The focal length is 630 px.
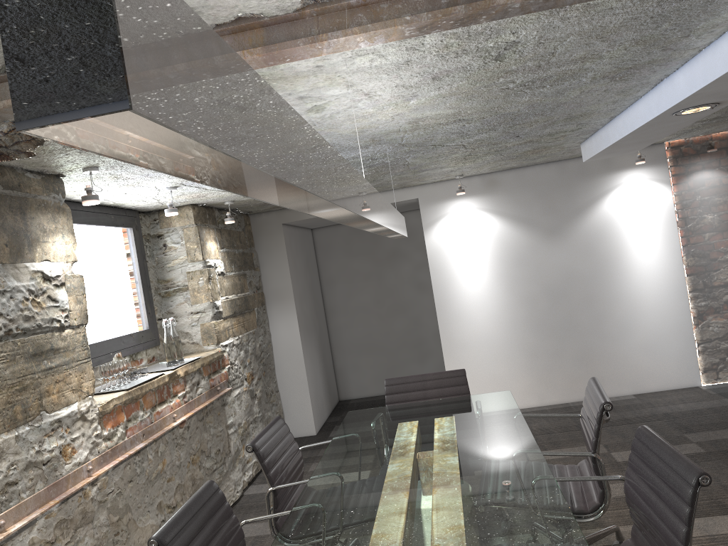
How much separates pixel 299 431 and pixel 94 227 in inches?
114

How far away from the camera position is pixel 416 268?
7.13 m

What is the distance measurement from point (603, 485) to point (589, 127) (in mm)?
2397

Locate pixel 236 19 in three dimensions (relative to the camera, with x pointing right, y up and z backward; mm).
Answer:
(-314, 624, -1551)

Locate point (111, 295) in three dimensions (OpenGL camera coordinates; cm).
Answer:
(-160, -14, -400)

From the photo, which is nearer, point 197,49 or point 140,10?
point 140,10

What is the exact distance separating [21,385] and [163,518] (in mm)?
1294

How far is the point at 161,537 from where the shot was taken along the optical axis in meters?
1.83

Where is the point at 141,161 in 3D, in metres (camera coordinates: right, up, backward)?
(-0.18, 0.09, -0.51)

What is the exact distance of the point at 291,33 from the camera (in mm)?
1564

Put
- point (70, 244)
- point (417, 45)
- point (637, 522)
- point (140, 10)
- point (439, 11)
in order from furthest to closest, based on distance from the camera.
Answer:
point (70, 244)
point (637, 522)
point (417, 45)
point (439, 11)
point (140, 10)

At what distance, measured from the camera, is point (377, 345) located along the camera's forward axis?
7212 mm

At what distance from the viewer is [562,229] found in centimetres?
560

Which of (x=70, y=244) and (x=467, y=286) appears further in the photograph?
(x=467, y=286)

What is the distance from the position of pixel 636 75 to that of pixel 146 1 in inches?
110

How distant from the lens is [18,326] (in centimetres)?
250

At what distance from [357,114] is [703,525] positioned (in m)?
2.57

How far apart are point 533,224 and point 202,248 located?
2.90 meters

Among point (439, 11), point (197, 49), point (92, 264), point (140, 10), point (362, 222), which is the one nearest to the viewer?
point (140, 10)

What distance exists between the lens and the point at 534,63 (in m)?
2.33

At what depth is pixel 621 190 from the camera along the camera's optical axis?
5532mm

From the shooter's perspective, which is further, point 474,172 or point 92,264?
point 474,172

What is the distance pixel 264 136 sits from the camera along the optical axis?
2.19 feet
